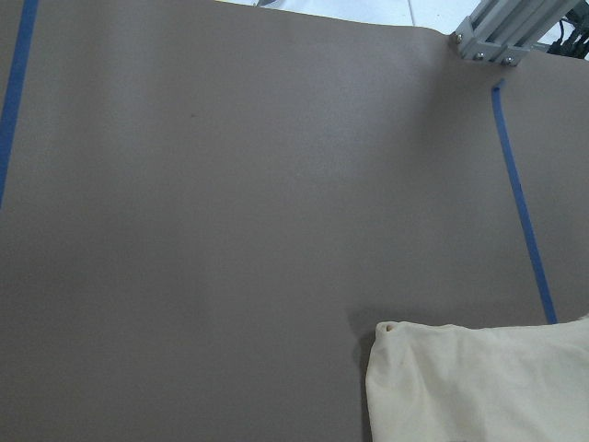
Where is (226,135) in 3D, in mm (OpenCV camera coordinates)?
(-50, -65, 316)

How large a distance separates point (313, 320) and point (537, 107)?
0.31 meters

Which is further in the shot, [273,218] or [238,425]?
[273,218]

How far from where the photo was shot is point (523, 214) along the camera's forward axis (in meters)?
0.36

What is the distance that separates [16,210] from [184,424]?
6.47 inches

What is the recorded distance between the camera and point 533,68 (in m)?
0.43

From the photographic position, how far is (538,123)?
0.41m

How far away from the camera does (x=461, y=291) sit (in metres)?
0.32

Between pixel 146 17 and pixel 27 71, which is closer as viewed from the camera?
pixel 27 71

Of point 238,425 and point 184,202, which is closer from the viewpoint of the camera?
point 238,425

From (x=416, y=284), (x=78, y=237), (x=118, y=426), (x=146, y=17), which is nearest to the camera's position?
(x=118, y=426)

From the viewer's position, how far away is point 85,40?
31.3 cm

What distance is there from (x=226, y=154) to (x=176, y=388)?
0.524 feet

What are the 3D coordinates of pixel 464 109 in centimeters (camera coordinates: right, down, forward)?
(15.3, -10.4, 38.8)

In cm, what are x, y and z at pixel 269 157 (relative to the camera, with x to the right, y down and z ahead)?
(-1.9, -4.9, 31.9)

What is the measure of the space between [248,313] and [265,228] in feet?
0.20

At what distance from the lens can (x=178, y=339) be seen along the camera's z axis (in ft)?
0.85

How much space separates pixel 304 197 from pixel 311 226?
2.3 cm

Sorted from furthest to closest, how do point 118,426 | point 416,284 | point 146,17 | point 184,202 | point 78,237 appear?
point 146,17 > point 416,284 > point 184,202 > point 78,237 > point 118,426

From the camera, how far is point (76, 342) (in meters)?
0.24

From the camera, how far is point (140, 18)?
0.33m

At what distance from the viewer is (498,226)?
1.154 ft

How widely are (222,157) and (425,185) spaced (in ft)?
0.54
